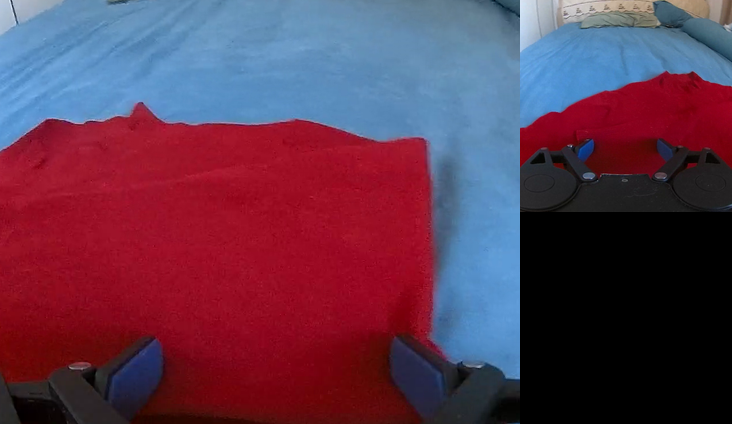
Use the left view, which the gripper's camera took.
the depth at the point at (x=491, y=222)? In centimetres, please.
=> 16.8 cm
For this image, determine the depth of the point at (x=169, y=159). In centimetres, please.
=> 21.5 cm
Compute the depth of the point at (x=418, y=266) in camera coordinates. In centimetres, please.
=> 14.0 cm
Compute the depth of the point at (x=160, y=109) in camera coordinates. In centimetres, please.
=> 30.8 cm
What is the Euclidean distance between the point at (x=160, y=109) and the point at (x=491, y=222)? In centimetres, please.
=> 23.9 cm
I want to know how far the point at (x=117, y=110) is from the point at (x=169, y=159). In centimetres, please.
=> 13.7 cm
